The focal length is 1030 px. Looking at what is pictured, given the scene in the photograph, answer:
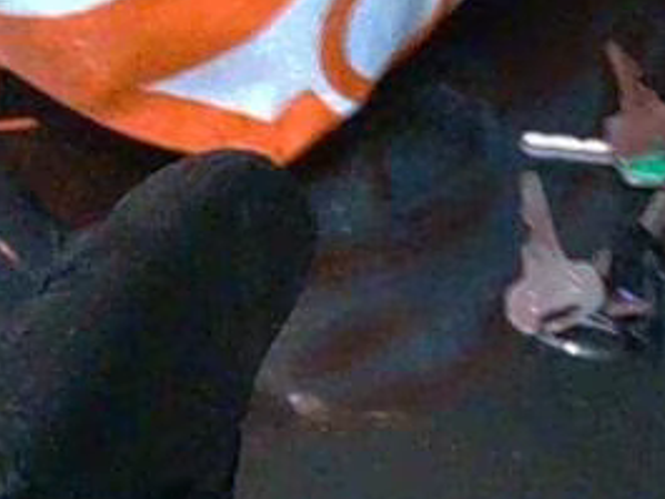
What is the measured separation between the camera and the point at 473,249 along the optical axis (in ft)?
0.986

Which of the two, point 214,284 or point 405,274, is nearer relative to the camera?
point 214,284

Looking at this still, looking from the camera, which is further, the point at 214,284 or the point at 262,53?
the point at 262,53

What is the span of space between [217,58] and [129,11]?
2.9 cm

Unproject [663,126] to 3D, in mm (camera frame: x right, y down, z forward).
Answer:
(100, -36, 298)

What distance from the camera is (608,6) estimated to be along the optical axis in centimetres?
32.8

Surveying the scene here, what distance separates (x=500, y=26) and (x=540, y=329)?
110 millimetres

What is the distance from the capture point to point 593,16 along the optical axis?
1.076ft

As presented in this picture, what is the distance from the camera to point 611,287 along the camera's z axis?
28.0cm

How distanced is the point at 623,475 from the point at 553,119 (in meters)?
0.111

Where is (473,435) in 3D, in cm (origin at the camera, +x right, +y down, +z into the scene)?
(3.8, 4.9, 27.7)

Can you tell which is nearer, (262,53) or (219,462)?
(219,462)

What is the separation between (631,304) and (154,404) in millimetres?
222

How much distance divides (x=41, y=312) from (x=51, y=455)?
0.040ft

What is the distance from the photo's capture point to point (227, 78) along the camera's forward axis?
290 mm

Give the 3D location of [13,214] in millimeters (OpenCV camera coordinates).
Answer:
(-97, -12, 342)

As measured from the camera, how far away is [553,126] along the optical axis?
1.024 feet

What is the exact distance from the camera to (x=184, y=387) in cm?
8.0

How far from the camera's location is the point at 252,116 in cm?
30.2

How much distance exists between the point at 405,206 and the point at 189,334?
0.235 metres

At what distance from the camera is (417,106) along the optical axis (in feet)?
1.072
